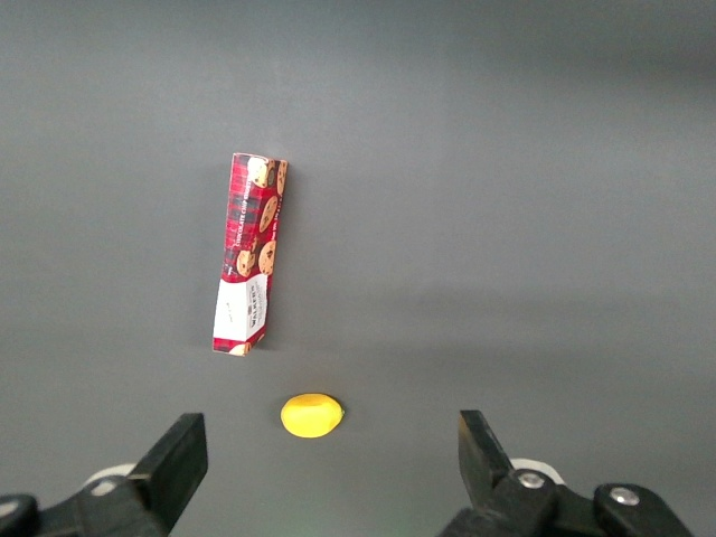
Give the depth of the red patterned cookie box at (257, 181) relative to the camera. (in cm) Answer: I'd estimate 47.0 cm.
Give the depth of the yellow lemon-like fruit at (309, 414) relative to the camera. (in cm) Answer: I'd estimate 57.2 cm.
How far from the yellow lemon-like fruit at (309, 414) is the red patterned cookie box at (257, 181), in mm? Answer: Around 306 mm, point to point.
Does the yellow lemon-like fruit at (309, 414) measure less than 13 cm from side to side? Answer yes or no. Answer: Yes.
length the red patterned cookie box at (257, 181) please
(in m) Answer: around 0.228 m
